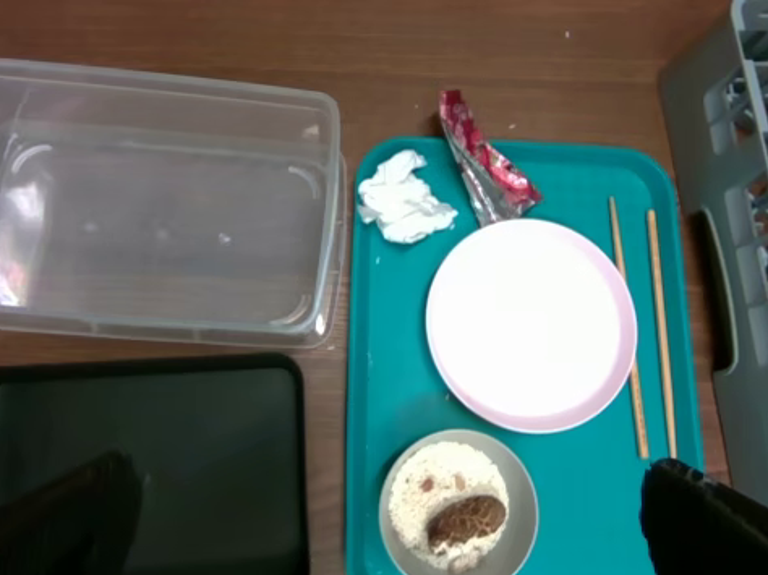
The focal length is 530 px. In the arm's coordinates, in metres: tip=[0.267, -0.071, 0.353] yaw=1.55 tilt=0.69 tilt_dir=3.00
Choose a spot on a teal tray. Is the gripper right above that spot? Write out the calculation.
Teal tray: at (376, 423)
Going straight down, the gripper lands at: (349, 429)
Error right in the image ≈ 0.022 m
Error up in the image ≈ 0.004 m
Image right, in the arm's axes = (cos(yaw), sin(yaw)) = (cos(1.55), sin(1.55)) = (0.021, 1.000)
Image up, in the arm's axes = (-sin(yaw), cos(yaw)) = (-1.000, 0.021)
Move = error right * image right + error up * image up = 0.022 * (0.021, 1.000) + 0.004 * (-1.000, 0.021) = (-0.004, 0.022) m
Goal = tip + move = (0.267, -0.071) + (-0.004, 0.022) = (0.263, -0.049) m
Distance to move = sqrt((-0.004)^2 + 0.022^2) = 0.022 m
Lined up (within 0.02 m)? 0.022 >= 0.02, so no
